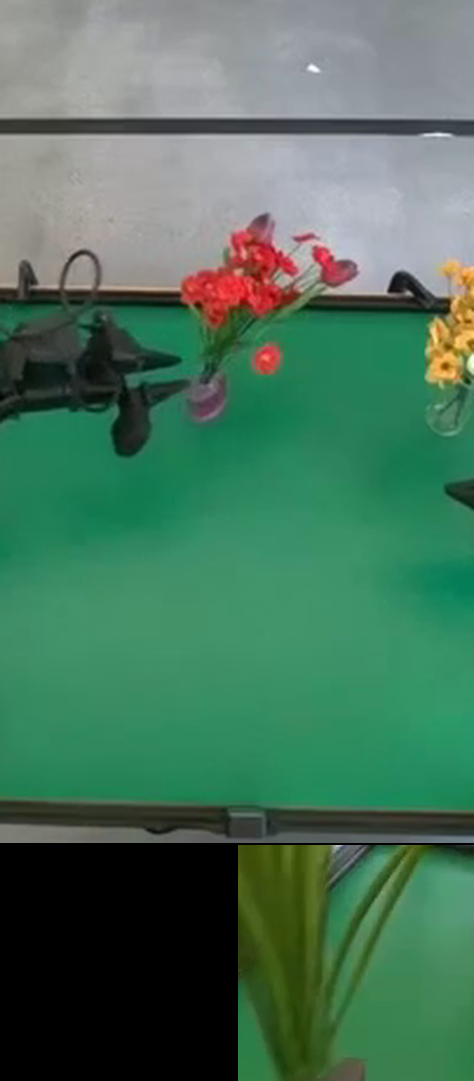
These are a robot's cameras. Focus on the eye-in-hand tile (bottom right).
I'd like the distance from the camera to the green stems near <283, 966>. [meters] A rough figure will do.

That's 0.17 meters.

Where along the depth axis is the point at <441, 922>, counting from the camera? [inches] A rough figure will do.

Depth: 20 inches.

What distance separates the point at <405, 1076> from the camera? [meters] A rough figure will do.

I'd say 0.35 meters.

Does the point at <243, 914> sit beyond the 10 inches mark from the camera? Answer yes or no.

No.

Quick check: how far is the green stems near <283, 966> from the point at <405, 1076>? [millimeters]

206 millimeters or so.

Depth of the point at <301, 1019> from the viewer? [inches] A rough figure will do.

Approximately 7 inches.

